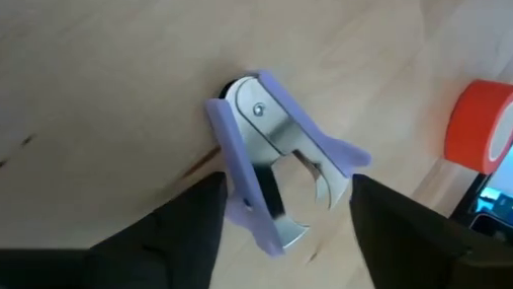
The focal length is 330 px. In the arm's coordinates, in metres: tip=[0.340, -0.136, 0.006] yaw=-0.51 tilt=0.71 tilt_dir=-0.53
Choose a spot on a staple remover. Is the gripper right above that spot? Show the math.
Staple remover: at (276, 156)
Spot straight below the gripper: (258, 172)
Gap right in the image: about -0.004 m
Gap up in the image: about 0.014 m
Image right, in the arm's axes = (cos(yaw), sin(yaw)) = (cos(-0.51), sin(-0.51)) = (0.873, -0.488)
Image up, in the arm's axes = (-sin(yaw), cos(yaw)) = (0.488, 0.873)
Move = gap right * image right + gap up * image up = -0.004 * (0.873, -0.488) + 0.014 * (0.488, 0.873) = (0.003, 0.014) m
Target = tip + move = (0.340, -0.136) + (0.003, 0.014) = (0.343, -0.122) m
Distance to move = sqrt(0.003^2 + 0.014^2) = 0.014 m
Lined up (within 0.02 m)? 0.014 < 0.02, so yes
